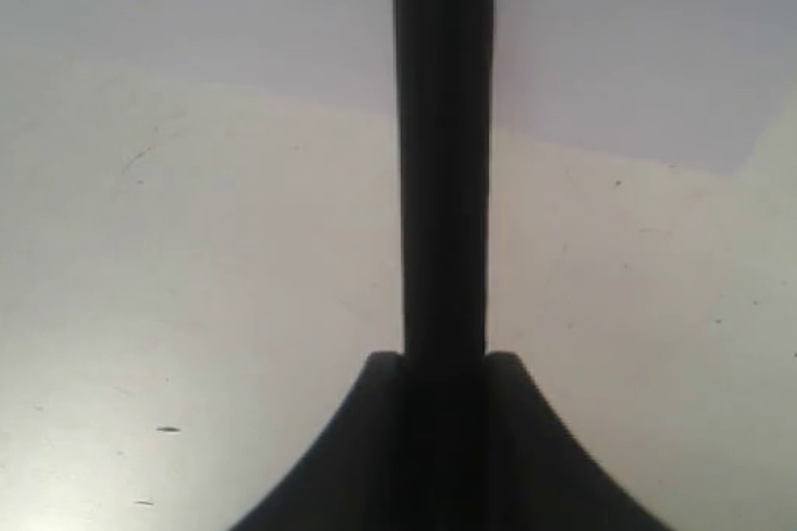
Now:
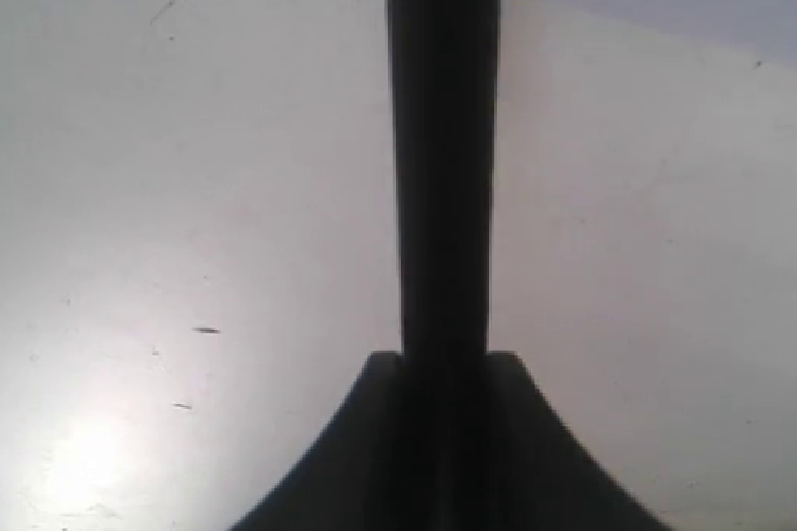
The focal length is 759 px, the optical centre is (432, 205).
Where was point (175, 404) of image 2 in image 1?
[138, 502]
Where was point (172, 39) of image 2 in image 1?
[141, 181]
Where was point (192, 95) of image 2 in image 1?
[158, 225]
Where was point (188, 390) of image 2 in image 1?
[149, 487]
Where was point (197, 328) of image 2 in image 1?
[159, 428]
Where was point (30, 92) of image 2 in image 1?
[13, 228]
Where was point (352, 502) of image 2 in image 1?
on the gripper
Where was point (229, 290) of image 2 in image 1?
[189, 391]
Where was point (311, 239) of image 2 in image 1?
[264, 342]
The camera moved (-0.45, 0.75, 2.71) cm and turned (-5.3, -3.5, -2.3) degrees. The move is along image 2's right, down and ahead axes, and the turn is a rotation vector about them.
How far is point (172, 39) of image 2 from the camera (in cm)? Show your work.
Same point in image 1: (141, 181)
Lens distortion: small
With the camera's turn undone = (141, 181) rotated by (5.3, 3.5, 2.3) degrees = (194, 101)
Parallax in y = 101 - 39 = 62 px
Pixels from centre = 101 - 205 = -104 px
Depth = (focal length × move down - pixels from centre × move ahead) / parallax = (759 × 0.75 - (-104) × 2.71) / 62 = (569.25 - (-281.84)) / 62 = 851.09 / 62 = 13.7 cm
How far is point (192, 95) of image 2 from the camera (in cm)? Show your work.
Same point in image 1: (158, 225)
Lens distortion: small
With the camera's turn undone = (158, 225) rotated by (5.3, 3.5, 2.3) degrees = (210, 145)
Parallax in y = 145 - 95 = 50 px
Pixels from centre = 145 - 205 = -60 px
Depth = (focal length × move down - pixels from centre × move ahead) / parallax = (759 × 0.75 - (-60) × 2.71) / 50 = (569.25 - (-162.6)) / 50 = 731.85 / 50 = 14.6 cm
